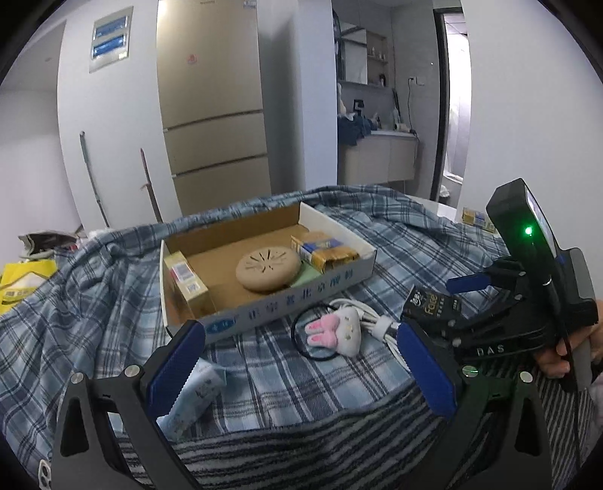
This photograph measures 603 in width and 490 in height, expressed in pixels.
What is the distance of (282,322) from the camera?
0.755 ft

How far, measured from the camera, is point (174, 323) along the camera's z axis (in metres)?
0.193

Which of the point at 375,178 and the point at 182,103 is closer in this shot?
the point at 182,103

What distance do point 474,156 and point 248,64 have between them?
1080 mm

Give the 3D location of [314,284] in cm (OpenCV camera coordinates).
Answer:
(1.3, 2.9, 23.0)

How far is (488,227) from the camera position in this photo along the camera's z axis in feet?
1.237

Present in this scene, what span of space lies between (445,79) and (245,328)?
224.0cm

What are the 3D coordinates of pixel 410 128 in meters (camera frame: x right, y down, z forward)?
(0.943, -1.089, 1.632)

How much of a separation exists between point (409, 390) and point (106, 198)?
190.7 cm

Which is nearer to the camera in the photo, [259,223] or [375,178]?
[259,223]

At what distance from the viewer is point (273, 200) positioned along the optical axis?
0.487 metres

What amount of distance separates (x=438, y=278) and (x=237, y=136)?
111.7 centimetres

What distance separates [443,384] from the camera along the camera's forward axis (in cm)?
6.0

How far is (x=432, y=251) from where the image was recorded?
31.7cm

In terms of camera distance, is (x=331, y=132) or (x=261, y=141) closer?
(x=261, y=141)

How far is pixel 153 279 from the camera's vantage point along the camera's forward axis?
29.7cm

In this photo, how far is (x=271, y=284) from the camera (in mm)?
255
